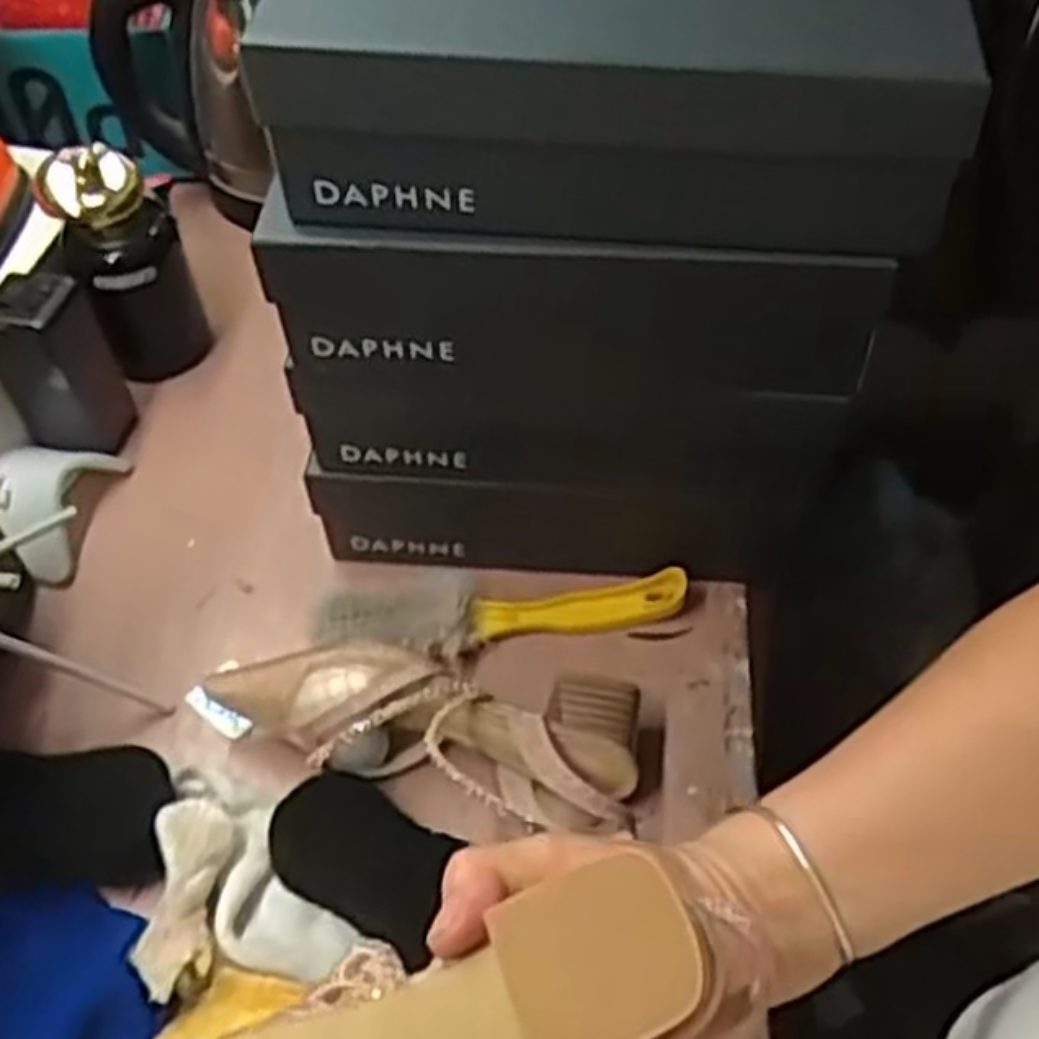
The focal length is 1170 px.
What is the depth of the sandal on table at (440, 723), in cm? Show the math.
Opposite edges: (212, 672), (636, 789)
Actual size ≈ 24.3 cm
Apparent size = √((636 - 212)² + (789 - 672)²) = 440 px
Distance from the camera = focal length × actual size / apparent size = 1170 × 24.3 / 440 = 64.6 cm
